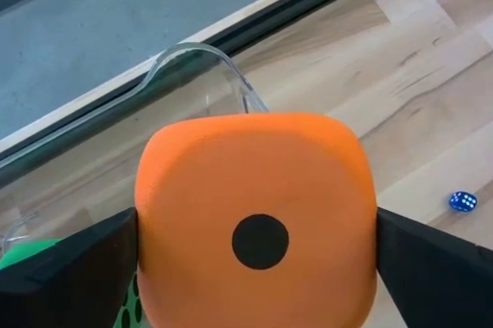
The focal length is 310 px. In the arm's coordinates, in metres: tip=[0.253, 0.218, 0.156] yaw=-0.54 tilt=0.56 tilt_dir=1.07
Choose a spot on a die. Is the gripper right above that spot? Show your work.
Die: at (464, 200)
Going straight down, the gripper lands at: (255, 217)
Gap right in the image ≈ 0.190 m
Gap up in the image ≈ 0.019 m
Image right, in the arm's axes = (cos(yaw), sin(yaw)) = (cos(-0.54), sin(-0.54)) = (0.858, -0.514)
Image up, in the arm's axes = (-sin(yaw), cos(yaw)) = (0.514, 0.858)
Move = gap right × image right + gap up × image up = 0.190 × (0.858, -0.514) + 0.019 × (0.514, 0.858) = (0.173, -0.081) m
New position = tip + move = (0.253, 0.218) + (0.173, -0.081) = (0.426, 0.137) m
Distance to move = √(0.173² + (-0.081)²) = 0.191 m
Lined up (within 0.02 m)? 0.191 ≥ 0.02, so no
